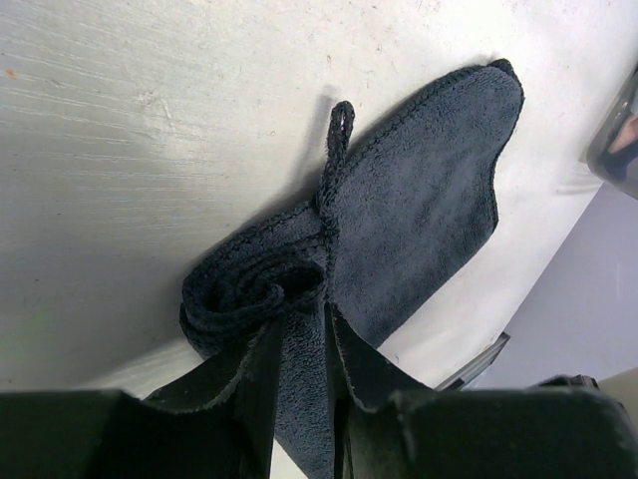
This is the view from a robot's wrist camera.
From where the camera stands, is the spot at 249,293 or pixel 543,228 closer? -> the spot at 249,293
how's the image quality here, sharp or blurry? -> fairly sharp, slightly soft at the edges
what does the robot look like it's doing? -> handling or folding a dark cloth
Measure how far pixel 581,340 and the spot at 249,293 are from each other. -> 731 mm
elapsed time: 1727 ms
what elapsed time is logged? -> The logged elapsed time is 1727 ms.
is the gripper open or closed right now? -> It's mostly closed, with the fingertips close together.
